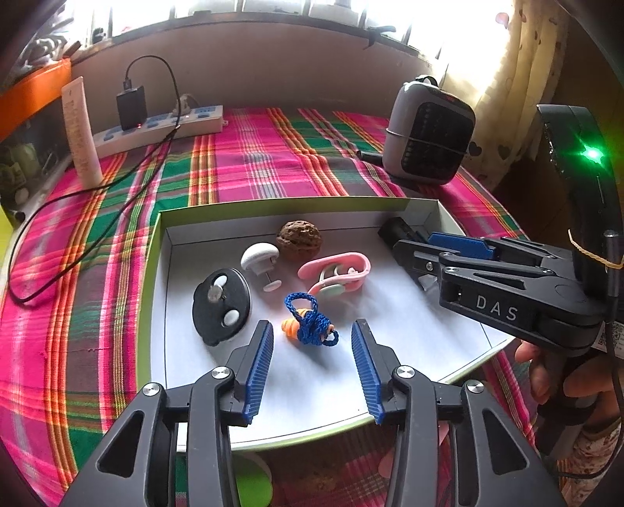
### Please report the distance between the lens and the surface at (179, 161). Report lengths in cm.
about 24 cm

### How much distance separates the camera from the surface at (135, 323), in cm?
about 12 cm

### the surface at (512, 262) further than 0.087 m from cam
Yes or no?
yes

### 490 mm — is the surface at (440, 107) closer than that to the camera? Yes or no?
yes

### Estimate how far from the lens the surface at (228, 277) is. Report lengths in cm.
about 13 cm

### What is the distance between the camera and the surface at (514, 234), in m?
about 0.28 m

